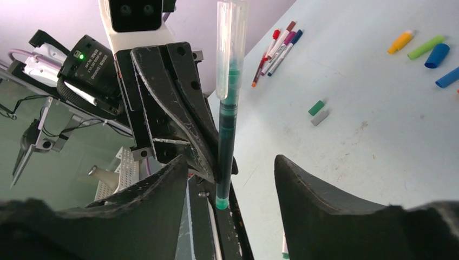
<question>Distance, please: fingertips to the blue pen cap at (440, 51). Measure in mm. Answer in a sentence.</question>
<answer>The distance from the fingertips to the blue pen cap at (440, 51) is 352 mm.</answer>
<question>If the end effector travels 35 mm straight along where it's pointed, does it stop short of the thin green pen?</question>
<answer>No.</answer>
